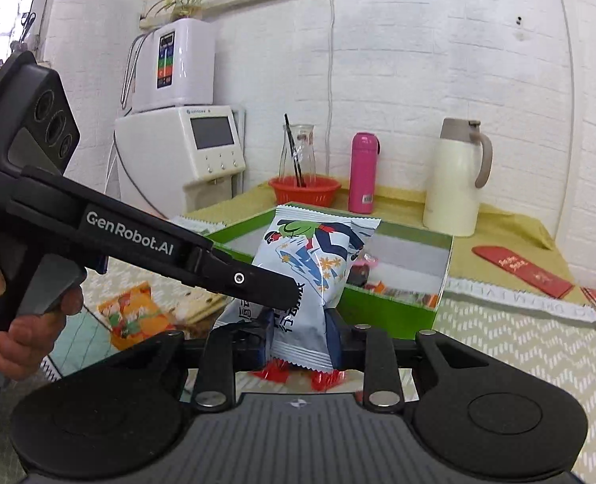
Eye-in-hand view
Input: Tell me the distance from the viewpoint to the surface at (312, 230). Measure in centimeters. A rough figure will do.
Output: Close to 15 cm.
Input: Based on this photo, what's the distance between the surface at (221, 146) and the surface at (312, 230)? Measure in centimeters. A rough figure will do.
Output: About 76 cm apart.
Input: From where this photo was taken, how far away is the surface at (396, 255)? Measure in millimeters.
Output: It's 429 mm away.
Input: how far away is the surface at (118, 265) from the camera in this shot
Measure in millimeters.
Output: Looks like 410 mm.
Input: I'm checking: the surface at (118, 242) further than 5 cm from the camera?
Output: Yes
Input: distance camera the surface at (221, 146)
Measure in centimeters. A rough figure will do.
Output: Its depth is about 82 cm.
